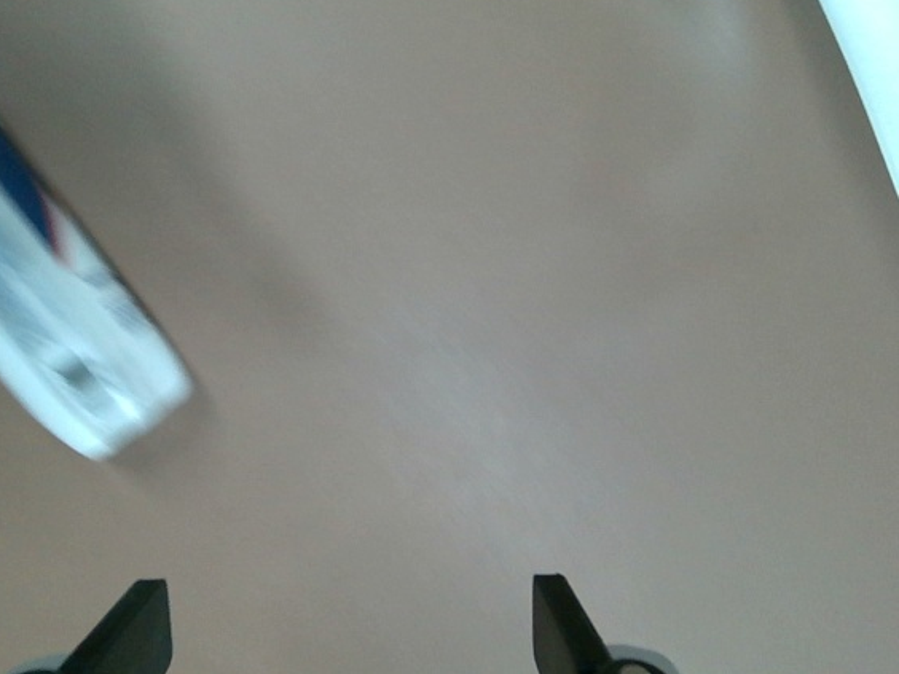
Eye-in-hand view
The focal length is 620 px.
### Need the left-right offset of the can at <15, 295> wrt the fingertips.
Roughly 0.160 meters left.

### The can at <15, 295> — how far ahead of the fingertips along the approach axis?
Approximately 0.127 meters.

